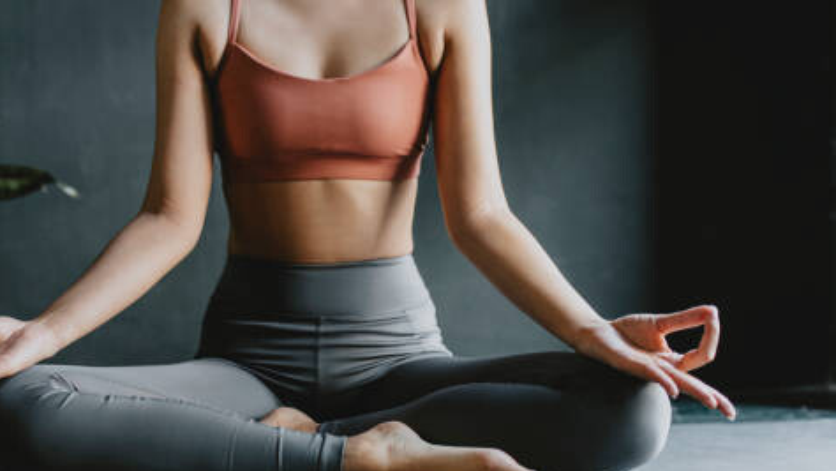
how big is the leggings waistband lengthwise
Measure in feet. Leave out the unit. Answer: 0.8
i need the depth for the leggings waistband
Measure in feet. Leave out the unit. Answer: 5.0
